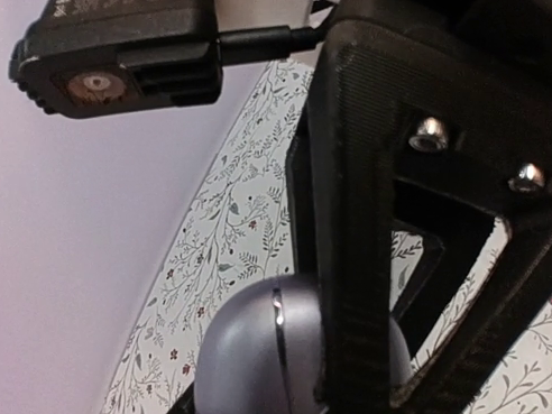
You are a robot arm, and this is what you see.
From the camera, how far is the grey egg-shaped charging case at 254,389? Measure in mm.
Approximately 67 mm.
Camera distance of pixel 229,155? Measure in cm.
66.4 cm from the camera.
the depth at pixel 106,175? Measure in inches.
Estimated at 23.1 in.
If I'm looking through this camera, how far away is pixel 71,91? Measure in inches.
I'd say 3.5 in.
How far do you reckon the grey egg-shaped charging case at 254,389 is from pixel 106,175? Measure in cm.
Best guess: 59.5 cm.
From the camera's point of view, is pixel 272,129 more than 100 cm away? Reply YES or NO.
NO
